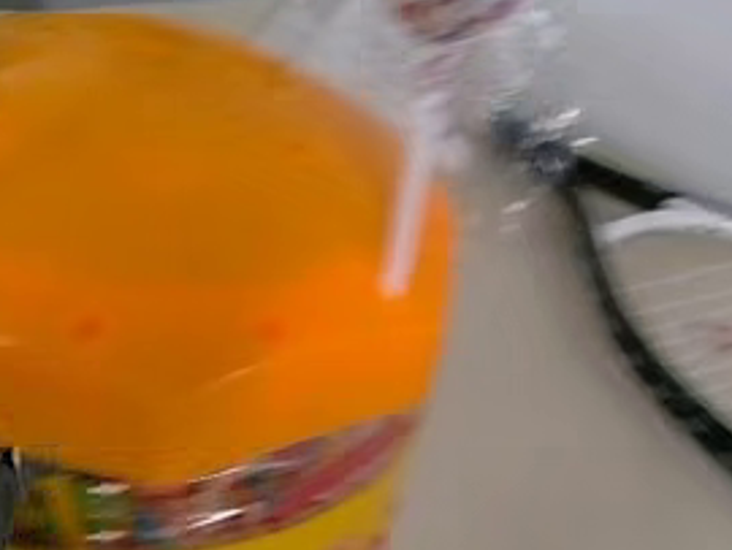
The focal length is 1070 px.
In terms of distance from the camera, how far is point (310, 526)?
168mm

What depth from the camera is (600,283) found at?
0.529 metres

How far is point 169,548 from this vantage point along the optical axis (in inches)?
6.03

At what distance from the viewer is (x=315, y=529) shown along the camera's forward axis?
0.554 feet

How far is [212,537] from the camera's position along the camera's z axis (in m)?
0.156
